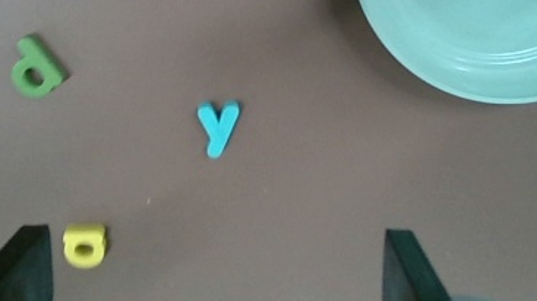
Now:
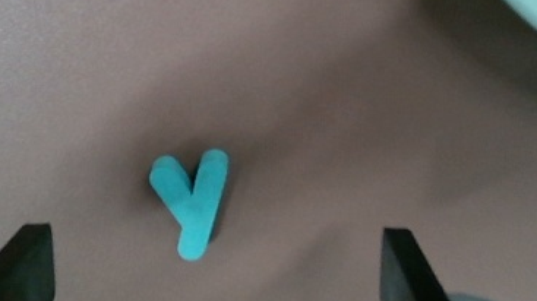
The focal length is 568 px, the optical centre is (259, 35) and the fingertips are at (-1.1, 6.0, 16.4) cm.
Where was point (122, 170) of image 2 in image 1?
[181, 105]
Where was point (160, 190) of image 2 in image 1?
[202, 119]
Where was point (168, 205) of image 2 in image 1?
[205, 128]
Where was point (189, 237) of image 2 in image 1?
[214, 145]
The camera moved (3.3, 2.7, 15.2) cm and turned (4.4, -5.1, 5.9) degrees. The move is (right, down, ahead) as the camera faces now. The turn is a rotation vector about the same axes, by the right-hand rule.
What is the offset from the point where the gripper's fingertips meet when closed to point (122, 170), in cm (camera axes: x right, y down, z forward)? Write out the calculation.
Same point in image 1: (181, 105)
Lens distortion: small
With the camera's turn undone = (181, 105) rotated by (-4.4, 5.1, -5.9) degrees = (241, 154)
Disparity in x = 241 - 122 = 119 px
Pixels from centre = 241 - 259 = -18 px
Depth = (focal length * move right - pixels from centre * move ahead) / disparity = (568 * 3.3 - (-18) * 15.2) / 119 = (1874.4 - (-273.6)) / 119 = 2148 / 119 = 18.1 cm
Right of the camera = (x - centre x) * depth / focal length = (122 - 259) * 18.1 / 568 = -4.4 cm
Down from the camera = (y - centre y) * depth / focal length = (170 - 35) * 18.1 / 568 = 4.3 cm
From the fingertips = (right, down, depth) - fingertips = (-4.4, 4.3, 18.1) - (-1.1, 6.0, 16.4) = (-3.3, -1.7, 1.7) cm
Between the fingers? no
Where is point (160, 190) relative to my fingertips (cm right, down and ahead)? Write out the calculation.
Same point in image 1: (202, 119)
Lens distortion: small
With the camera's turn undone = (202, 119) rotated by (-4.4, 5.1, -5.9) degrees = (263, 167)
Disparity in x = 263 - 160 = 103 px
Pixels from centre = 263 - 259 = 4 px
Depth = (focal length * move right - pixels from centre * move ahead) / disparity = (568 * 3.3 - 4 * 15.2) / 103 = (1874.4 - 60.8) / 103 = 1813.6 / 103 = 17.6 cm
Right of the camera = (x - centre x) * depth / focal length = (160 - 259) * 17.6 / 568 = -3.1 cm
Down from the camera = (y - centre y) * depth / focal length = (190 - 35) * 17.6 / 568 = 4.8 cm
From the fingertips = (right, down, depth) - fingertips = (-3.1, 4.8, 17.6) - (-1.1, 6.0, 16.4) = (-2.0, -1.2, 1.2) cm
Between the fingers? maybe
